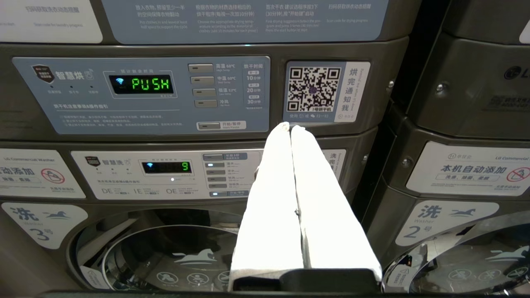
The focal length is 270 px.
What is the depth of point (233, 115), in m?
0.348
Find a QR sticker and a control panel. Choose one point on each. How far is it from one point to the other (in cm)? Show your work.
QR sticker: at (326, 91), depth ≈ 34.3 cm
Control panel: at (141, 95), depth ≈ 32.5 cm
Gap across the image ≈ 22.7 cm
Depth gap = 34.3 − 32.5 = 1.8 cm
Straight-line distance = √(gap across the image² + depth gap²) = √(22.7² + 1.8²) = 22.8 cm
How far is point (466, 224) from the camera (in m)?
0.521
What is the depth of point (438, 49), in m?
0.346
